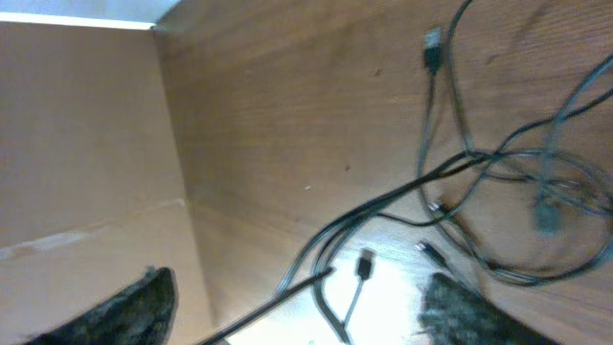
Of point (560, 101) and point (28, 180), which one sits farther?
point (28, 180)

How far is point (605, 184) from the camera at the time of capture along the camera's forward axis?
203 millimetres

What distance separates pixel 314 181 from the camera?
419 millimetres

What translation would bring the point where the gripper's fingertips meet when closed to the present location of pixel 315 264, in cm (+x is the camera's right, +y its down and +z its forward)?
(1.8, 10.0, 36.1)

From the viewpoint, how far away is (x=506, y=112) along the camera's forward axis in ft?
0.775

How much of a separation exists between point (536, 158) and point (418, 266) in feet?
0.512

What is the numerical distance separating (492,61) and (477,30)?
0.028m

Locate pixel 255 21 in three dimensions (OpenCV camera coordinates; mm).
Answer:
(-69, -213, 439)

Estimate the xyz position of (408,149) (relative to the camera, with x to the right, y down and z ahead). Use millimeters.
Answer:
(103, -22, 305)

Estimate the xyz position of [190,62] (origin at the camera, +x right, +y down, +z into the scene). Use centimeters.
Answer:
(-22.9, -21.9, 62.3)

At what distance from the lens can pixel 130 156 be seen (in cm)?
72.1

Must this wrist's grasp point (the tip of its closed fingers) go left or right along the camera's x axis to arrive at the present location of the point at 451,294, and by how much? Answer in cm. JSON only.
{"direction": "right", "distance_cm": 3.8}

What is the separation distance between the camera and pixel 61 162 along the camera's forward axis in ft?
2.092

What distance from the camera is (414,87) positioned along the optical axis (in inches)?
11.30

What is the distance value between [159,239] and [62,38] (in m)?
0.482

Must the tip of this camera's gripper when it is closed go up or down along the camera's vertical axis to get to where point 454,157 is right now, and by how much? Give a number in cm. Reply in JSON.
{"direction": "up", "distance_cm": 4.7}

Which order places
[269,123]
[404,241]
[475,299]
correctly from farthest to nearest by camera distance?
[269,123] > [404,241] > [475,299]

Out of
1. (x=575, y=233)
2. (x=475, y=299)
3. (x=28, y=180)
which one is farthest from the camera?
(x=28, y=180)

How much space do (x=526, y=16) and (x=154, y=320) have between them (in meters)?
0.278

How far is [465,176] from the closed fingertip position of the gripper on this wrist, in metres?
0.227

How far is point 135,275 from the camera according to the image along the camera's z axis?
2.434 ft

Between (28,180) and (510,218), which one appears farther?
(28,180)

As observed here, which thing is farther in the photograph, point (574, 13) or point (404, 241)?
point (404, 241)

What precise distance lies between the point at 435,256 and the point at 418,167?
0.298 feet

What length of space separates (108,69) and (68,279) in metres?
0.462

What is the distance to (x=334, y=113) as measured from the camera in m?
0.367

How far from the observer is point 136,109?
28.46 inches
